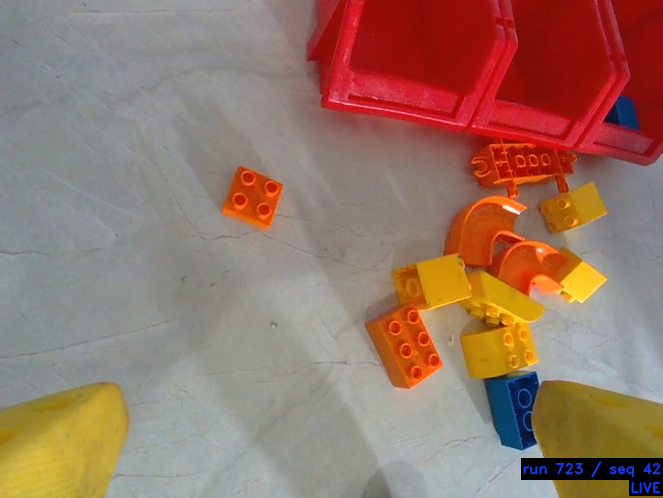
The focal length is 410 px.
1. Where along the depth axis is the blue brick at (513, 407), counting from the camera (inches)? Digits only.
11.2
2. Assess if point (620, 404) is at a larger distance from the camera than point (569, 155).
No
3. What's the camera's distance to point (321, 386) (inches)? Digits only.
10.1
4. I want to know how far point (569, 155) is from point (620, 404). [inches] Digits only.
14.1
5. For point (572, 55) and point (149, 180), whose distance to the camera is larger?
point (572, 55)
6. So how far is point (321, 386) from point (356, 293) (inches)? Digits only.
2.6
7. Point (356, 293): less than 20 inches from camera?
Yes
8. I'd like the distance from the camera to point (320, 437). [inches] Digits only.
9.8
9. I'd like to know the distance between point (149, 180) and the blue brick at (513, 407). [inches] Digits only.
11.2
